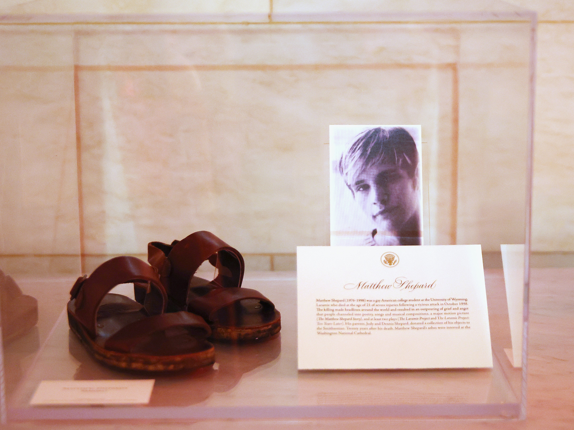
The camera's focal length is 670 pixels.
The brown leather sandal seen at [135, 321] is roughly 4 inches across.
The black and white portrait photograph measures 4 inches across.
